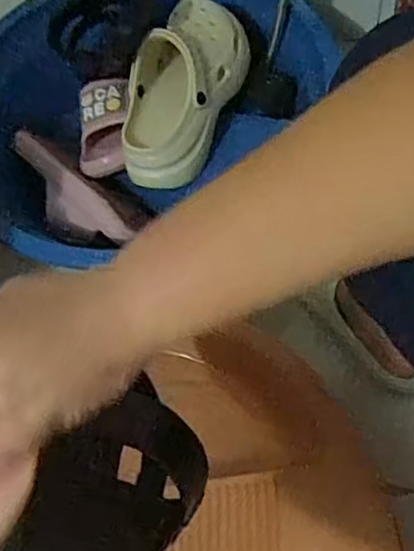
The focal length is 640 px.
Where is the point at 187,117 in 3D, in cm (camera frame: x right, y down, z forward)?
(-2.3, -18.7, 74.2)

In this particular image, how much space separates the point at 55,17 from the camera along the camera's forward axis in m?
0.837

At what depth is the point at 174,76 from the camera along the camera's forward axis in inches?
29.45

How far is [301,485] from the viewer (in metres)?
0.569

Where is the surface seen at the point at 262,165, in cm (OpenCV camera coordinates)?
(2.6, -5.0, 28.7)

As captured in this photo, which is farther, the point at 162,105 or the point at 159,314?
the point at 162,105

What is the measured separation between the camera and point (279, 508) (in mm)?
570

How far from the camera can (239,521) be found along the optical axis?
58.3 centimetres

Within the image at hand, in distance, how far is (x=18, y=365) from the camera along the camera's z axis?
0.283 meters

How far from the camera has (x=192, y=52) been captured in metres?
0.739

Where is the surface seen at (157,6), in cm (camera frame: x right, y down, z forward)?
(-6.6, -36.1, 84.0)

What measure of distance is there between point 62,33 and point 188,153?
0.881ft

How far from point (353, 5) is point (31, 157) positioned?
547 mm

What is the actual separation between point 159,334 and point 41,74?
2.124ft

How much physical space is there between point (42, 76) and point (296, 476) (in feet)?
1.952

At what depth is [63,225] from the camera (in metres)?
0.832

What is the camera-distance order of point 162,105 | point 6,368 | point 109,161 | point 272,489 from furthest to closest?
1. point 109,161
2. point 162,105
3. point 272,489
4. point 6,368

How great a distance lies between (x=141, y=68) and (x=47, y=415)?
569mm

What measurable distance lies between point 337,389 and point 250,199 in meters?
0.311

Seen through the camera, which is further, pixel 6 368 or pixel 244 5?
pixel 244 5

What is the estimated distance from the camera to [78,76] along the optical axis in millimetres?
848

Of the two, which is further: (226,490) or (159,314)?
(226,490)

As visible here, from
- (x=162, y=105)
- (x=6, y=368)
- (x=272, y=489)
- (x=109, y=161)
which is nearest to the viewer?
(x=6, y=368)
